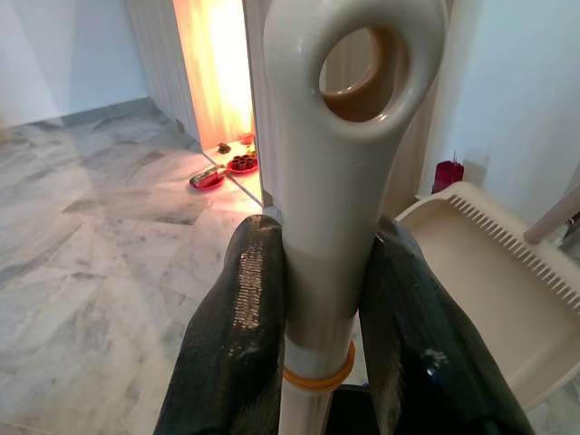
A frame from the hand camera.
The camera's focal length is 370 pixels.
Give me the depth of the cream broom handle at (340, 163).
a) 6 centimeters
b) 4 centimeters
a)
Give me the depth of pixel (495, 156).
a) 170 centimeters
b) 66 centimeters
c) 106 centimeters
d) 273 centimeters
c)
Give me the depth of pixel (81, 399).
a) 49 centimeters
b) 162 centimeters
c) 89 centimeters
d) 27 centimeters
c)
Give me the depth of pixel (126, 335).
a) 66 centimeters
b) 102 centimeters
b)
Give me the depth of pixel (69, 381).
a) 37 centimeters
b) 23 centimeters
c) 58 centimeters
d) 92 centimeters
d)
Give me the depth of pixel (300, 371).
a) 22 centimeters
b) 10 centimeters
b)
